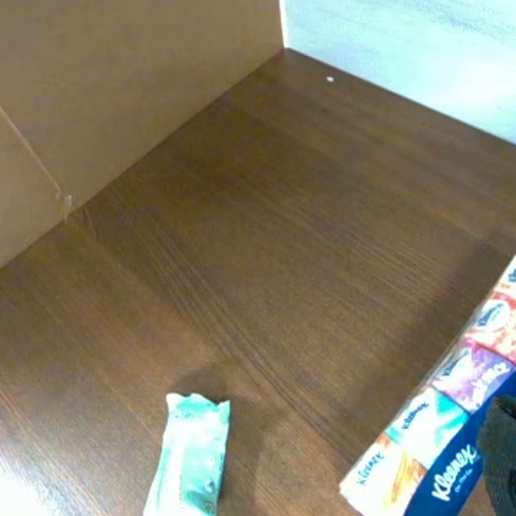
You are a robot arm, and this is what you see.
**Question:** In the wrist camera image, does the gripper need to move up or down to point straight at the pale green packet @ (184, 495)?
**Answer:** Go down to aim at the pale green packet.

**Question:** What is the projected distance from the fingertips to the pale green packet along the approach direction, in centimetres?
**Answer:** Estimated 17.5 centimetres.

**Question:** Which direction and how far sideways to align the fingertips with the pale green packet, in centimetres?
**Answer:** It comes to 5.6 centimetres to the left.

